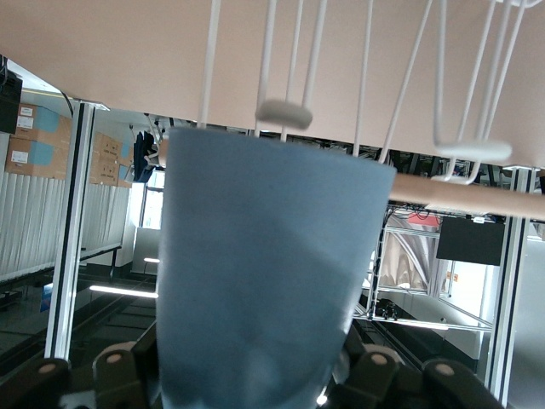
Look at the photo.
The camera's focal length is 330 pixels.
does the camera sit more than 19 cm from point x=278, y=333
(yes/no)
No.
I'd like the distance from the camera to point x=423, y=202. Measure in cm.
17.4 cm.
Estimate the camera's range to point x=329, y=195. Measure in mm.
96 mm.
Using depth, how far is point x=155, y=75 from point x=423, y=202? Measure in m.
0.514 m.
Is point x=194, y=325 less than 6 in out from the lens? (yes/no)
Yes.
